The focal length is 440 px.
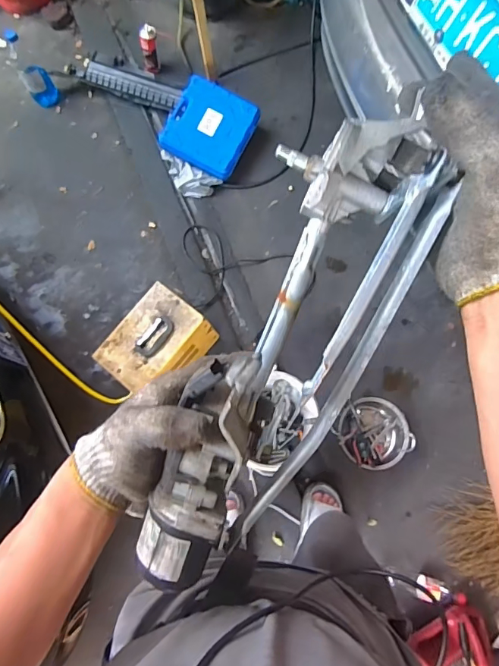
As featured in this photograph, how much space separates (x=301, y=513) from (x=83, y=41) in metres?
2.105

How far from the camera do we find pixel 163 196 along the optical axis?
66.15 inches

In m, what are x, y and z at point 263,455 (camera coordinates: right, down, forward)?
(0.044, 0.386, 1.390)

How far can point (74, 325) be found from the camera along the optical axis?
5.219 feet

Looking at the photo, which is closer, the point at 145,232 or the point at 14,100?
the point at 145,232

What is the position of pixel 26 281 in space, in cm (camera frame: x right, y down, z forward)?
(-82.6, -19.3, 163.8)

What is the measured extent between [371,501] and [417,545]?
0.599 feet

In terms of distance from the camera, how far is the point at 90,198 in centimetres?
170.7

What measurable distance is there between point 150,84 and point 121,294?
90.0cm

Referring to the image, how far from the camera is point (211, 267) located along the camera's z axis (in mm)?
1623

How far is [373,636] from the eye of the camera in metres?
0.470

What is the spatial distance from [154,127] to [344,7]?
2.674ft

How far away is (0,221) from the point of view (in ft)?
5.481

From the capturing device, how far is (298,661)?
0.330m

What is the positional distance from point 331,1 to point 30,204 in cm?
123.8

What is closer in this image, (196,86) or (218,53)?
(196,86)

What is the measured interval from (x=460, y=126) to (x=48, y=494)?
38.4 centimetres

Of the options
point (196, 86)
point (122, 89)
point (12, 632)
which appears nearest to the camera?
point (12, 632)

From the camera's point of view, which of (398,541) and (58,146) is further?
(58,146)

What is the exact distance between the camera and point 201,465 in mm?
328

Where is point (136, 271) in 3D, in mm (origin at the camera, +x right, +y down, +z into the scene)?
(-421, -227, 1640)

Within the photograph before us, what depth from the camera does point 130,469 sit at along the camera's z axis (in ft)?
1.106

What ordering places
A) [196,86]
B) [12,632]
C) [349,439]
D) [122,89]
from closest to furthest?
[12,632] < [349,439] < [196,86] < [122,89]
